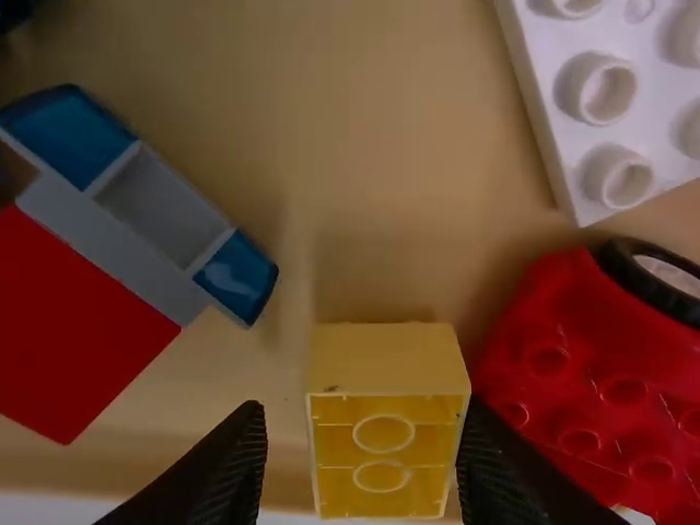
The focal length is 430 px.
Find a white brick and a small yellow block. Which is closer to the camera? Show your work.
White brick: at (613, 104), depth ≈ 6.6 cm
Small yellow block: at (383, 422), depth ≈ 9.0 cm
Comparison: 6.6 < 9.0
Closer: white brick
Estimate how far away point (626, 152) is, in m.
0.071
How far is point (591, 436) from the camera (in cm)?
9.3
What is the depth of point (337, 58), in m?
0.072
